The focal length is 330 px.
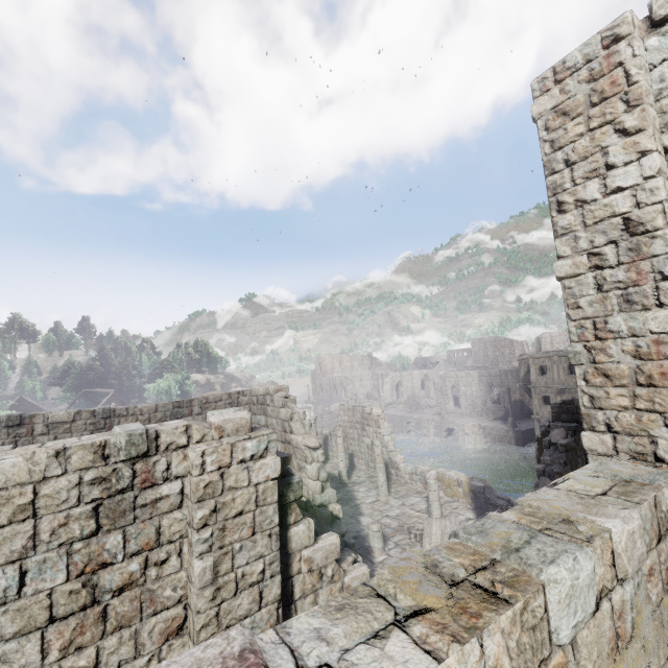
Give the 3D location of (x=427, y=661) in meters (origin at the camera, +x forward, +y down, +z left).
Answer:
(1.70, 1.67, -0.48)

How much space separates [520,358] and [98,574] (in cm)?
3804

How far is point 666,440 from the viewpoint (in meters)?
4.26

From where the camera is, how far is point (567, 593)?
225 centimetres

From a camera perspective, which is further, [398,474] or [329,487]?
[398,474]

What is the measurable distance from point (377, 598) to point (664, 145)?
631cm

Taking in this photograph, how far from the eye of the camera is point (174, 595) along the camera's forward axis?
462 centimetres

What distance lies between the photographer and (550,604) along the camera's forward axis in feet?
7.26

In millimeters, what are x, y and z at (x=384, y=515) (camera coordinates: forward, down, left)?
(16969, 9200, -2572)

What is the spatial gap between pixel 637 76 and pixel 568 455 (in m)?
11.7

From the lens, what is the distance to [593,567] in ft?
8.12

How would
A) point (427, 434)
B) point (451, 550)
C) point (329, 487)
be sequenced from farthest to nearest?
point (427, 434) → point (329, 487) → point (451, 550)

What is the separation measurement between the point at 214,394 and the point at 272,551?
1038 cm

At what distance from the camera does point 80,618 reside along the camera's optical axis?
13.3 ft

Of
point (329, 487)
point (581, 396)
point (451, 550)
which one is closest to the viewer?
point (451, 550)

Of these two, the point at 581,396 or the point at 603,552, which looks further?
the point at 581,396

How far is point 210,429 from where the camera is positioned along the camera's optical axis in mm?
5133

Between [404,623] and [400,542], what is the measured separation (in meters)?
14.5

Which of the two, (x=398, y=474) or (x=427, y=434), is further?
(x=427, y=434)

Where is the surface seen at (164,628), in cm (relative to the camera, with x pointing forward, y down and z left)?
(451, 398, 229)

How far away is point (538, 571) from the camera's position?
7.59 feet

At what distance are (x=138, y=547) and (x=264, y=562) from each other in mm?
1792

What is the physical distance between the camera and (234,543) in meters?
4.86
